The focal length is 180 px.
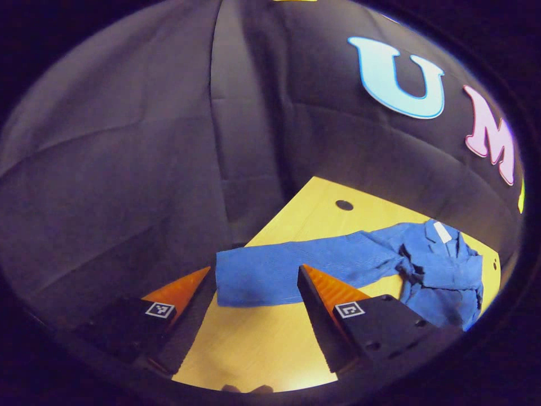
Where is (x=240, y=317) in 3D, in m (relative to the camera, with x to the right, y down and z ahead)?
(-0.037, 0.176, 0.195)

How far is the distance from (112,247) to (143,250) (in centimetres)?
10.3

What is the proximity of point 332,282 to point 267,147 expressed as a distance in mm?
561

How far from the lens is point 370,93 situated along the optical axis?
0.35 m

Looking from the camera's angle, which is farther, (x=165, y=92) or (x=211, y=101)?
(x=211, y=101)

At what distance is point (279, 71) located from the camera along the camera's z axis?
0.42 m

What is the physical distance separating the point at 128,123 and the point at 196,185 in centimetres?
30.5

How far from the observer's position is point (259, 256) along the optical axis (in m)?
0.29

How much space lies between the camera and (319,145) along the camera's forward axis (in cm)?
52.5

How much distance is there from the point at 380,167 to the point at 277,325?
1.724 ft

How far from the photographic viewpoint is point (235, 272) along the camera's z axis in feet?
0.86

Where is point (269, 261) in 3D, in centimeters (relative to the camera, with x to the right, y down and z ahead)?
(-0.1, 11.2, 28.7)

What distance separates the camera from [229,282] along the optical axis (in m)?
0.24

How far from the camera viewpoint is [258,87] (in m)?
0.47

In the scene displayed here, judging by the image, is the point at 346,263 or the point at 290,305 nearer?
the point at 290,305

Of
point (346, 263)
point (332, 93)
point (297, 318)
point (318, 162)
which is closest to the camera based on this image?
point (297, 318)

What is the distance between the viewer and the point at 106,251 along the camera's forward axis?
34.3cm
